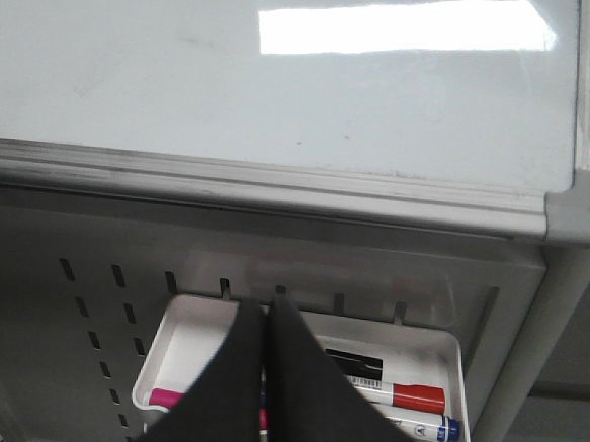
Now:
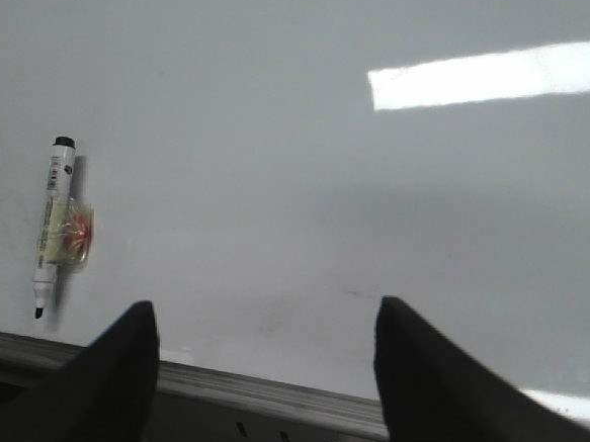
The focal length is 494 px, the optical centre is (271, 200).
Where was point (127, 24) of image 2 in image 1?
out of view
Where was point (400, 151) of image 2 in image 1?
out of view
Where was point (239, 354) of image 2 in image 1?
[46, 119]
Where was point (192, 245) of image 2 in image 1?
out of view
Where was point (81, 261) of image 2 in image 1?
out of view
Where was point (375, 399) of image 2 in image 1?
[208, 157]
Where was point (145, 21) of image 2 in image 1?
out of view
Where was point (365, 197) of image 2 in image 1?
out of view
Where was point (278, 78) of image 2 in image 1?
out of view
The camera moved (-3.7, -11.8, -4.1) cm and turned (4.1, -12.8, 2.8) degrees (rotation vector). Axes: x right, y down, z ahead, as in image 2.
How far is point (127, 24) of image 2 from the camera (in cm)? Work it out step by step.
Same point in image 1: out of view, so can't triangulate
Depth ≈ 40.3 cm
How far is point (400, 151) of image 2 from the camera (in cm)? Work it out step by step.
Same point in image 1: out of view, so can't triangulate
Depth ≈ 30.9 cm
